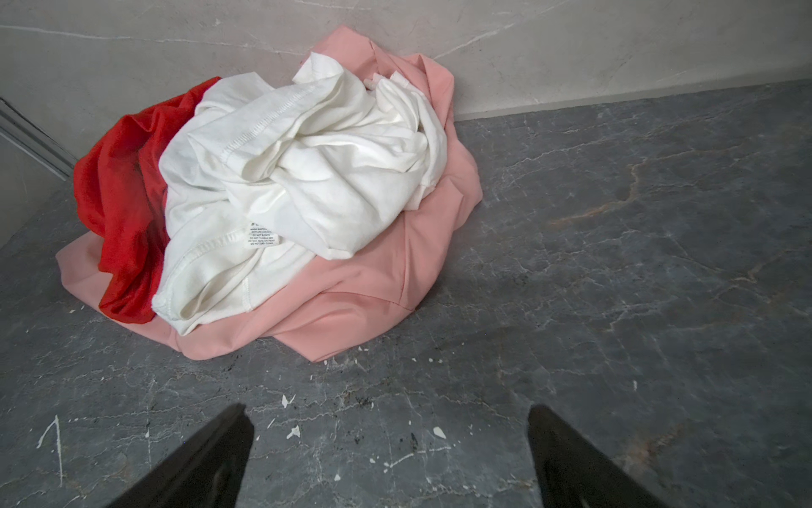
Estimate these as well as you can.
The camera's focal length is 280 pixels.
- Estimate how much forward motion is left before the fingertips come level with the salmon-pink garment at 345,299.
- The fingertips would come level with the salmon-pink garment at 345,299 after a forward move of 4.9 in.
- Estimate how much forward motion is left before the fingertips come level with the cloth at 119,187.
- The fingertips would come level with the cloth at 119,187 after a forward move of 7.6 in.
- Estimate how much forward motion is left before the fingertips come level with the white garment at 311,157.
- The fingertips would come level with the white garment at 311,157 after a forward move of 6.6 in.
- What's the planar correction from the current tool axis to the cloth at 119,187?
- The alignment correction needed for the cloth at 119,187 in the gripper frame is 9.3 in to the left and 0.9 in up.
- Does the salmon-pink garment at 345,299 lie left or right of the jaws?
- For alignment with the salmon-pink garment at 345,299, the direction of travel is left.
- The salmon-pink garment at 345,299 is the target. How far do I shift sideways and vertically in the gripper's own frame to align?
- Aligning the claw with the salmon-pink garment at 345,299 in the tool frame takes 1.3 in to the left and 1.7 in down.
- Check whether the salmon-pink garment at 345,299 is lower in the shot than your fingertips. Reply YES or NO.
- NO.
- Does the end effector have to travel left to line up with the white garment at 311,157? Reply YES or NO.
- YES.
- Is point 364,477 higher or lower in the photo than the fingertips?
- In the photo, point 364,477 appears lower than the fingertips.
